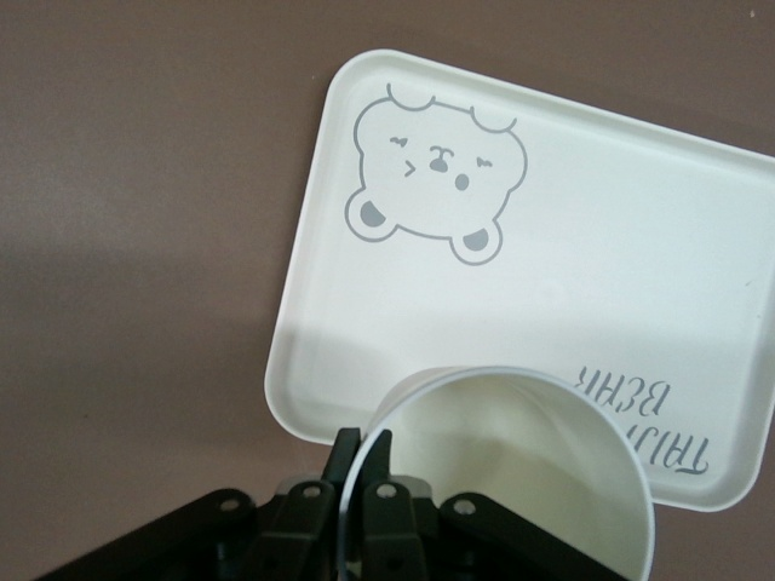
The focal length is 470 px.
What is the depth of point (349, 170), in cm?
26.7
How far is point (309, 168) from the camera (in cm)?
26.8
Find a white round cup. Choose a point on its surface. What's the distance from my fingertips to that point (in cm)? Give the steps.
Where the fingertips would meet: pixel (361, 473), depth ≈ 16.4 cm
White round cup: pixel (510, 435), depth ≈ 19.1 cm
Ahead = object depth − fingertip depth = 19.1 − 16.4 = 2.7 cm
Right of the fingertips ≈ 5.9 cm
Down from the fingertips ≈ -0.6 cm
Distance = √(ahead² + right² + down²) = √(2.7² + 5.9² + (-0.6)²) = 6.5 cm
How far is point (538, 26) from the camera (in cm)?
27.8
